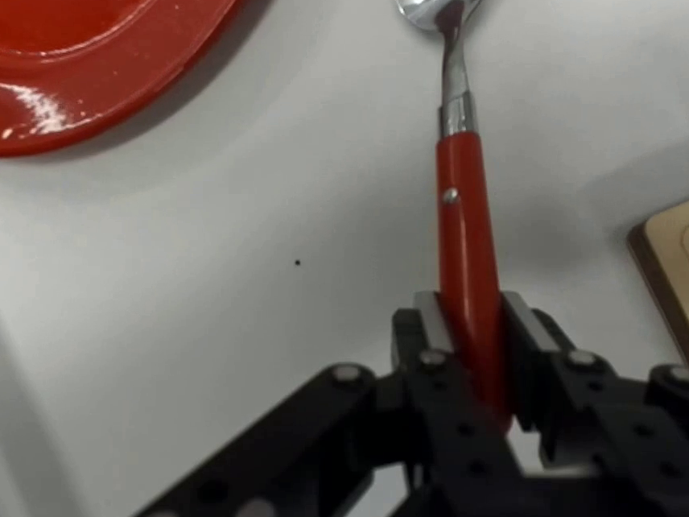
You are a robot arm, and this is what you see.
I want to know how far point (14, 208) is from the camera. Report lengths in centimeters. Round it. I'd estimate 27 centimeters.
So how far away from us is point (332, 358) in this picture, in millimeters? Looks like 226 millimeters.
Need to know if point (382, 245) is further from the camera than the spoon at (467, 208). Yes
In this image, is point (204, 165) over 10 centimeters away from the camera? Yes
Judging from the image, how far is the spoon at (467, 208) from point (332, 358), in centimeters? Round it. Roughly 9 centimeters in a straight line.
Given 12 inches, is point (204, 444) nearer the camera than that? Yes
